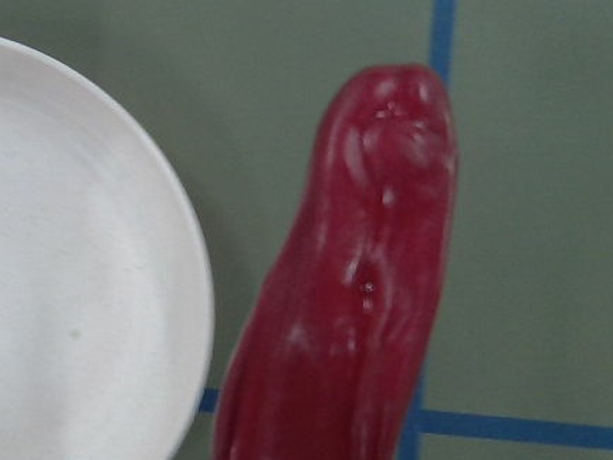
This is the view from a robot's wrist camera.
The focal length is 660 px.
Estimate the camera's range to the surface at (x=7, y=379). 25.0 centimetres
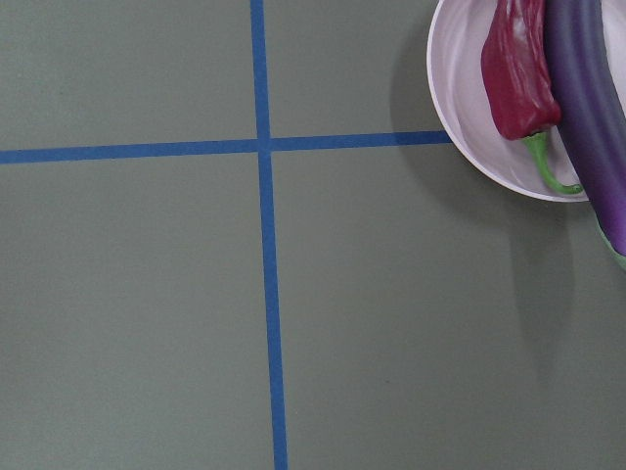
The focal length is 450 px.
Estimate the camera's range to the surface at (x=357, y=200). 34.6 centimetres
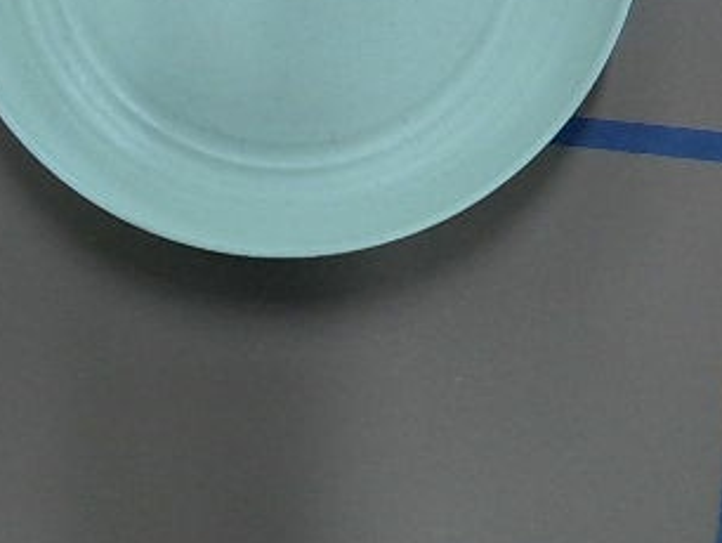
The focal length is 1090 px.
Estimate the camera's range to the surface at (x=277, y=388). 37.7 centimetres
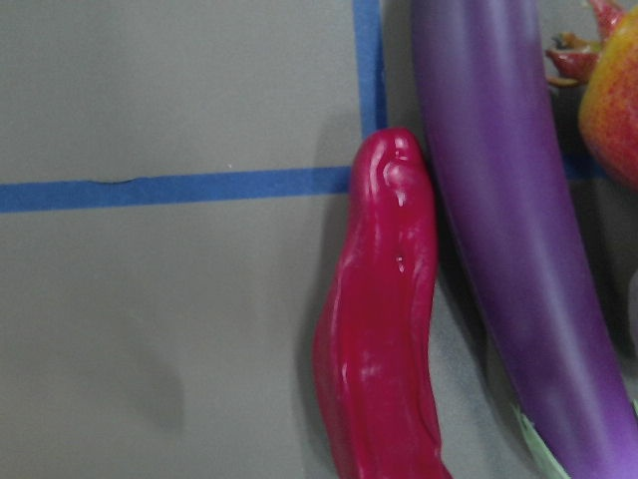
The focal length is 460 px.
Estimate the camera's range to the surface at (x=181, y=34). 16.1 centimetres
